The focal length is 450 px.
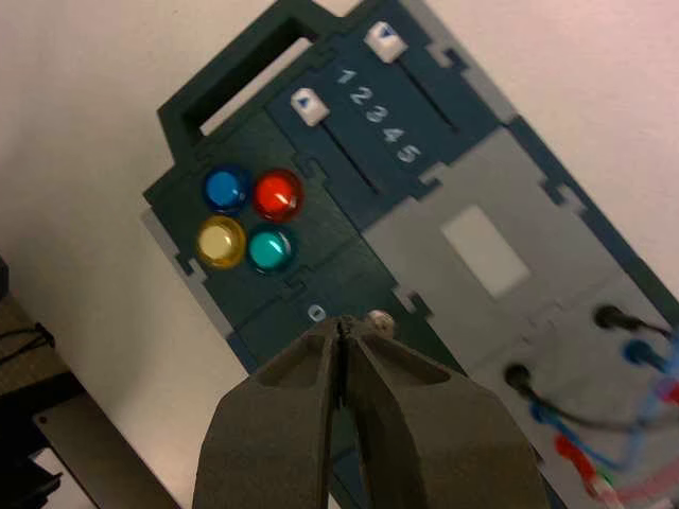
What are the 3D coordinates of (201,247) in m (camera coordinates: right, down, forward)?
(-0.087, -0.004, 0.277)

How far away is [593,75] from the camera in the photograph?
327 mm

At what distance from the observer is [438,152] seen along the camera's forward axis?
26.0cm

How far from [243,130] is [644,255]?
0.283 meters

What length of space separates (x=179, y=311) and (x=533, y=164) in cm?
29.1

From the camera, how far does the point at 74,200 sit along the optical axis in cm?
39.6

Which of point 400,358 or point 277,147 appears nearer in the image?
point 400,358

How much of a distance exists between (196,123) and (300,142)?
85 millimetres

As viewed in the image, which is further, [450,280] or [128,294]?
[128,294]

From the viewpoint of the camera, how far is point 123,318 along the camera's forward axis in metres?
0.389

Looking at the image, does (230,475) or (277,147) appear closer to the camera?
(230,475)

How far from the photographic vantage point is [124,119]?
387mm

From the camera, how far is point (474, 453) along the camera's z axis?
0.233ft

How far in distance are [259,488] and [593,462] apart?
9.61 inches

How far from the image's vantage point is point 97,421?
0.553 m

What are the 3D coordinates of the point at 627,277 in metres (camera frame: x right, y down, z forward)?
(0.150, 0.012, 0.244)

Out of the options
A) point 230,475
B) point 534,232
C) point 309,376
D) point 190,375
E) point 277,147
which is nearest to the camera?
point 230,475

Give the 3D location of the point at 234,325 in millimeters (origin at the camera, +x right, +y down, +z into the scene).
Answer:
(-66, 45, 280)

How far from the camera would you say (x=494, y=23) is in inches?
13.26

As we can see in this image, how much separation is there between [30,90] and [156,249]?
201mm

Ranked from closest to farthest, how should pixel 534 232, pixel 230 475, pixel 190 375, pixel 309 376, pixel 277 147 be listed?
pixel 230 475
pixel 309 376
pixel 534 232
pixel 277 147
pixel 190 375

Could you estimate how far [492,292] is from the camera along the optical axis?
10.11 inches

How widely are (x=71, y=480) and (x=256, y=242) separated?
1.401 feet
